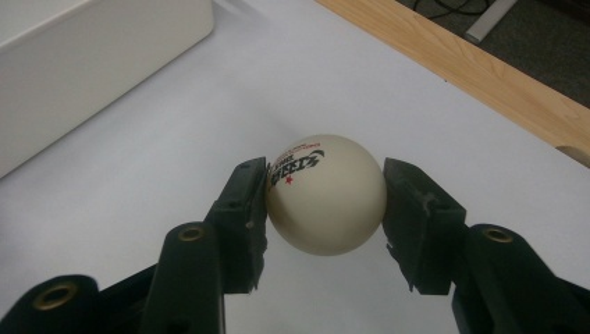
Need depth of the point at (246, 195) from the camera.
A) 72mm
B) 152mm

A

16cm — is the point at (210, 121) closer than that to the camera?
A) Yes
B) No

B

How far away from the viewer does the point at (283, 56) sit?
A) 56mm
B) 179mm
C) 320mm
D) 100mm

C

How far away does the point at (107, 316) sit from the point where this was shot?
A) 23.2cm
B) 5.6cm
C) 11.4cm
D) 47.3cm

B

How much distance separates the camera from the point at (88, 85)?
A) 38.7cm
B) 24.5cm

B

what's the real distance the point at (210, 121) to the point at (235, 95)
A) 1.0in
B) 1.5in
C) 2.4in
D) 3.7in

B

